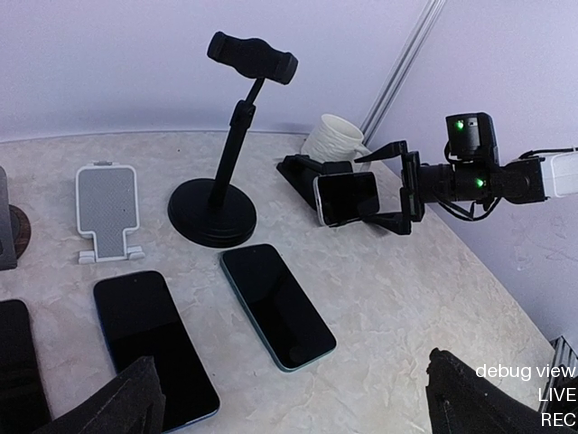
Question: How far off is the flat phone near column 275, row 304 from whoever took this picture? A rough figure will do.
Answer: 320 millimetres

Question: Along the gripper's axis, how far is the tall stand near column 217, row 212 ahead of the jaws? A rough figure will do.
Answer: 281 millimetres

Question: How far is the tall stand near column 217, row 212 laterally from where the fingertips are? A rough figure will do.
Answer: left 87 millimetres

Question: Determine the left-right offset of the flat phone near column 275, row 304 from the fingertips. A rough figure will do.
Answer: left 15 millimetres

